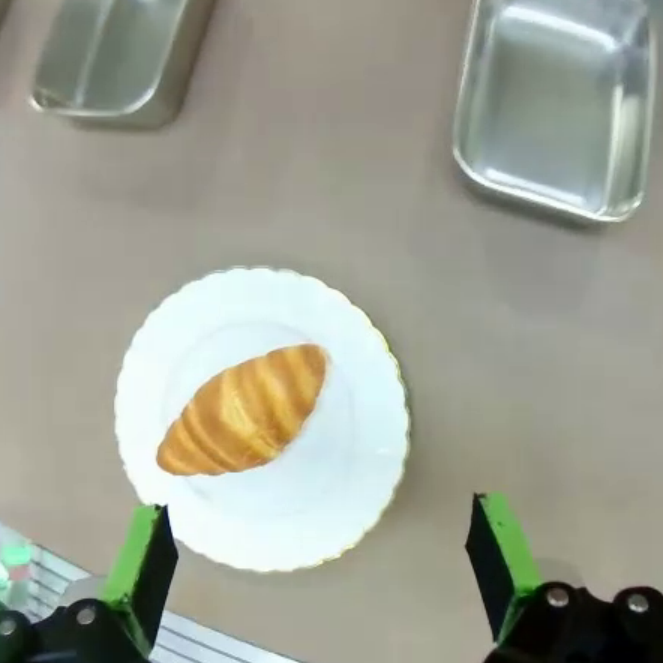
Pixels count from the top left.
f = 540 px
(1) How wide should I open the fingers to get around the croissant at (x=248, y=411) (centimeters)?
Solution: Something like 6.7 centimeters.
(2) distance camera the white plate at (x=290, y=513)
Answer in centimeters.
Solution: The white plate at (x=290, y=513) sits about 38.5 centimeters away.
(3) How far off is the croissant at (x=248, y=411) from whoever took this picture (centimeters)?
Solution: Approximately 34.7 centimeters.
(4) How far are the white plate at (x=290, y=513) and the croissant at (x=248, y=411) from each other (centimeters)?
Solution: I'd say 9.1 centimeters.
